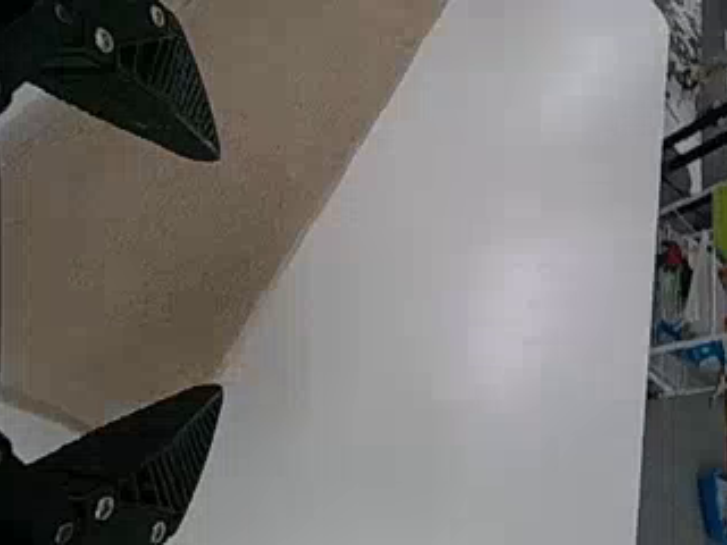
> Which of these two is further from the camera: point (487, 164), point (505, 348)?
Point (487, 164).
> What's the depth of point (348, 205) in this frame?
38.8cm.
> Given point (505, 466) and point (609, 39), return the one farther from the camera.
Point (609, 39).
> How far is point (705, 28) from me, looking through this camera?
348.3cm.
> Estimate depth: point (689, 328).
167.4cm.
